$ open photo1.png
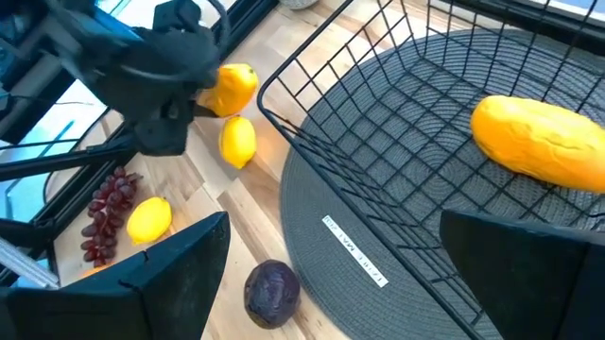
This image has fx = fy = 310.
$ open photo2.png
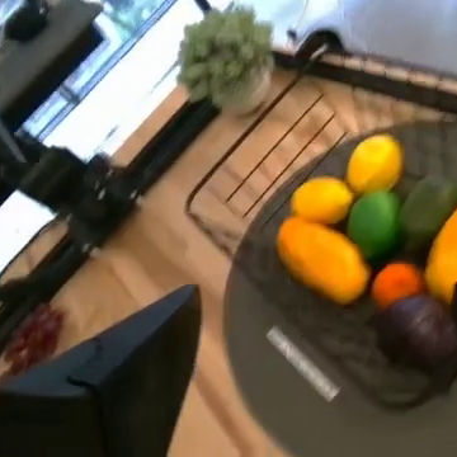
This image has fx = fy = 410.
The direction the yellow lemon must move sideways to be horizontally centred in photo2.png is left.
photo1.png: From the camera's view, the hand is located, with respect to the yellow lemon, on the right.
